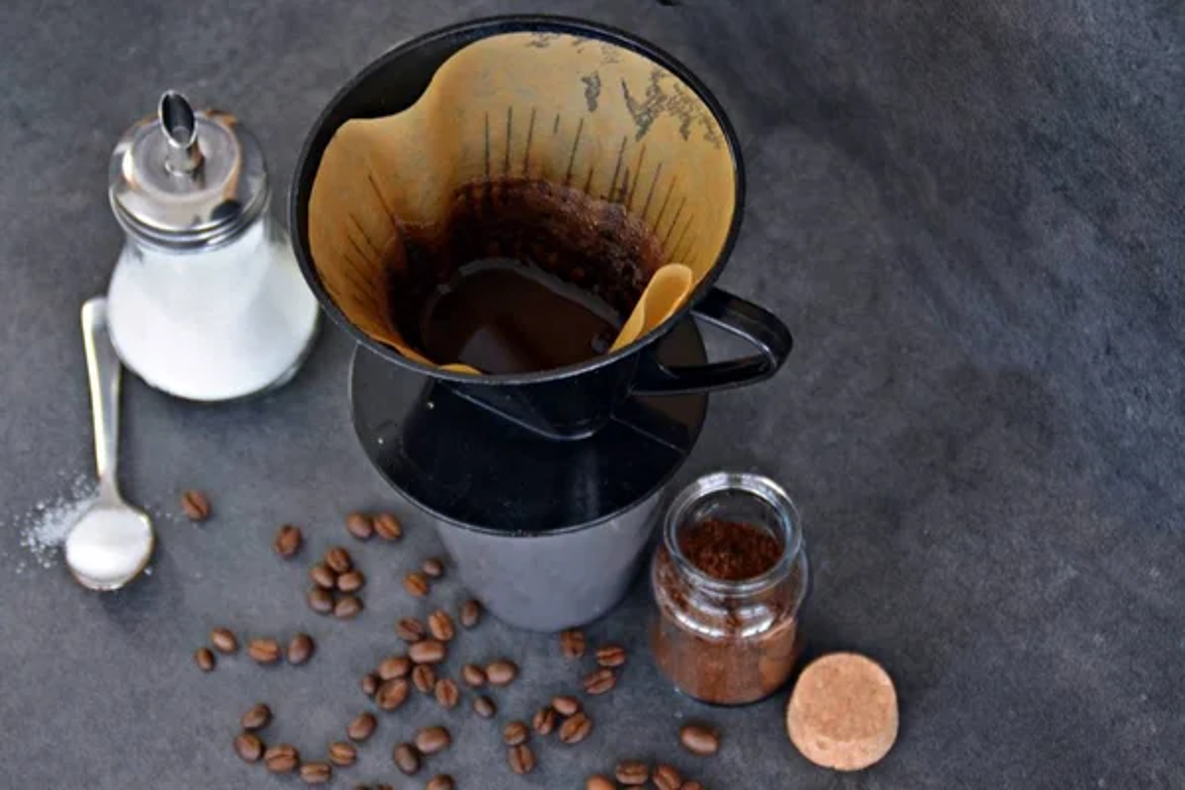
1. What does the glass jar of ground coffee seen at (729, 589) measure lengthwise?
A. 5.8 in
B. 0.7 in
C. 2.9 in
D. 1.4 in
C
2. Could you tell me the width of the paper coffee filter seen at (526, 137)?
A. 10.4 in
B. 4.8 in
C. 7.1 in
D. 3.3 in
B
3. What's the distance to the glass jar of ground coffee seen at (729, 589) from the camera position?
A. 68.5 in
B. 34.4 in
C. 136.3 in
B
